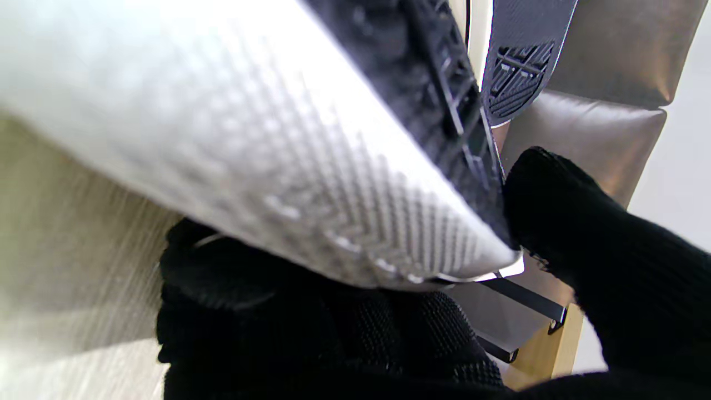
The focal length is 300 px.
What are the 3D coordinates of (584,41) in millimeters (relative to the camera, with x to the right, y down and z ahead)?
(324, -228, 441)

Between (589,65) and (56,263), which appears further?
(589,65)

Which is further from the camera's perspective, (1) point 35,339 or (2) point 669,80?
(2) point 669,80

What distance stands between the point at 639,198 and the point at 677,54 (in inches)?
7.76

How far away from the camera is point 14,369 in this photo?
6.9 centimetres

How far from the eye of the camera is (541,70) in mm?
199

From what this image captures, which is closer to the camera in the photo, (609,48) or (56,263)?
(56,263)

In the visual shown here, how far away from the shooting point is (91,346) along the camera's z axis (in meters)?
0.083

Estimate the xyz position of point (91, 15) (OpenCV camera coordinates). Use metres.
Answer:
(-0.033, -0.022, 0.036)

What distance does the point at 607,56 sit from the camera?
1.397 feet

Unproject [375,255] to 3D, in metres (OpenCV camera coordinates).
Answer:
(0.003, 0.013, 0.066)

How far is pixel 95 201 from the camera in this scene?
71 millimetres

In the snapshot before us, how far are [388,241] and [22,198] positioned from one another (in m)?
0.074

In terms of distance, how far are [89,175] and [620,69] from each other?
574mm

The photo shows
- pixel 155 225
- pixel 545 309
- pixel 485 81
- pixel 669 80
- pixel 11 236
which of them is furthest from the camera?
pixel 669 80

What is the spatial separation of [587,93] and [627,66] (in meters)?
0.056

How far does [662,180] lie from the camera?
387mm

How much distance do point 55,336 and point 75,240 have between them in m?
0.026

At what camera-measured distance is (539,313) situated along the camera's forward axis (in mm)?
273

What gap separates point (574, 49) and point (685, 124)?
0.572ft

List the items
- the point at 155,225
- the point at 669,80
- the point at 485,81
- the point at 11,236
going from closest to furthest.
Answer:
the point at 11,236 → the point at 155,225 → the point at 485,81 → the point at 669,80

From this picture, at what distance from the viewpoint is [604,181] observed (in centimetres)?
41.7

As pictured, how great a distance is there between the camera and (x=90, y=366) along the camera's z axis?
8.5 centimetres
